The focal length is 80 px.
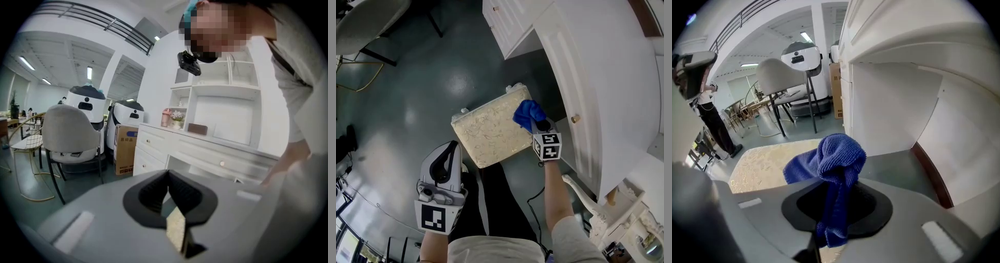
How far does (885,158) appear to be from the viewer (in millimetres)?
572

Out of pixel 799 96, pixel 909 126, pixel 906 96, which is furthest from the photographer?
pixel 799 96

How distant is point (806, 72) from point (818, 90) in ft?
1.48

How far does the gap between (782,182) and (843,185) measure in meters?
0.11

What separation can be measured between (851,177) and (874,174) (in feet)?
1.77

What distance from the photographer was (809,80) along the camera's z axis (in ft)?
2.46

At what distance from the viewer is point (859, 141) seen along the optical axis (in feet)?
1.63

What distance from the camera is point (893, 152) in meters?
0.59

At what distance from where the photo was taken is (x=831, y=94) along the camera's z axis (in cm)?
148.2

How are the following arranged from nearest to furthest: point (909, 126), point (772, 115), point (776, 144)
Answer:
point (909, 126), point (776, 144), point (772, 115)

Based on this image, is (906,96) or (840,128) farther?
(840,128)

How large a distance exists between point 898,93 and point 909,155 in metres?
0.56

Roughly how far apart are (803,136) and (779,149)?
0.76 m

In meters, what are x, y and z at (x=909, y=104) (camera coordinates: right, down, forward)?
(0.385, -0.144, 0.331)

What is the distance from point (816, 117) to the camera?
49.64 inches

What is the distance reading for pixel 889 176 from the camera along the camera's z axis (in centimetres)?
46.0

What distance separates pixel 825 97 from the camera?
4.004 ft

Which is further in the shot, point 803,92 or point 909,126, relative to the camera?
point 803,92

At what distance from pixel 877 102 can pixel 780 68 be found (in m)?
0.70

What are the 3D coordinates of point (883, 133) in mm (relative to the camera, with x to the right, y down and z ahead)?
(289, 11, 457)

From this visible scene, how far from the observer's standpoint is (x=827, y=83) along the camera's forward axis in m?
1.26

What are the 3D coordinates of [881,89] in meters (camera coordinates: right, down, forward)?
(0.190, -0.179, 0.297)
